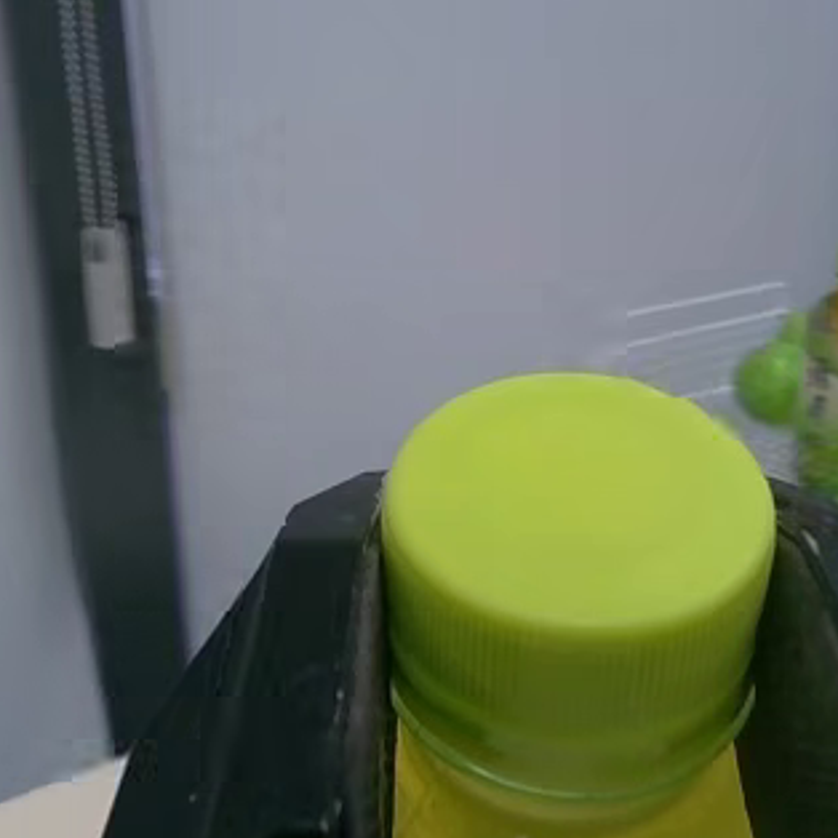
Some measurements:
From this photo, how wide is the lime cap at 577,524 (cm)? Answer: About 2.7 centimetres.
